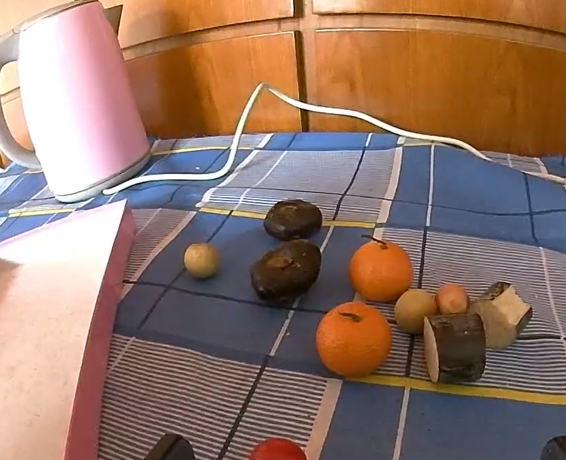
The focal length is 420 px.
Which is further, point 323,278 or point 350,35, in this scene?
point 350,35

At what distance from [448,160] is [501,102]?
0.145 meters

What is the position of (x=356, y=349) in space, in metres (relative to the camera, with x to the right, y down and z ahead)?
(0.035, 0.058, 0.196)

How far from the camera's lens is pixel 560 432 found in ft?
0.508

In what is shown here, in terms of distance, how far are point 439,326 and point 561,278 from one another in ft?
0.465

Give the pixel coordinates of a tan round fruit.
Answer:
(416, 310)

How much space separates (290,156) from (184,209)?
14.9 centimetres

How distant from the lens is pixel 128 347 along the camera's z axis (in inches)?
9.86

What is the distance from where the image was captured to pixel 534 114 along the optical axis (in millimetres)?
447

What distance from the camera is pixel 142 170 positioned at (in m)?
0.527

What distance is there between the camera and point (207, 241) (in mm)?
350

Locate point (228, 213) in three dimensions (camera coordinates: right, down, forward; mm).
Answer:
(-51, -16, 387)

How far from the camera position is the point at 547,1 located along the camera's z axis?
1.222 feet

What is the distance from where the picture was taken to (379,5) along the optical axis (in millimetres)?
455

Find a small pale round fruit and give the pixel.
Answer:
(201, 260)

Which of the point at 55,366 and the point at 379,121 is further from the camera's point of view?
the point at 379,121

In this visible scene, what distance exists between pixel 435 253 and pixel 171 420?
0.715ft

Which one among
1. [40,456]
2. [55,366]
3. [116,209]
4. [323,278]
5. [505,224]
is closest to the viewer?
[40,456]

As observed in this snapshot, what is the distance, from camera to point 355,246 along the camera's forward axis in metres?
0.320
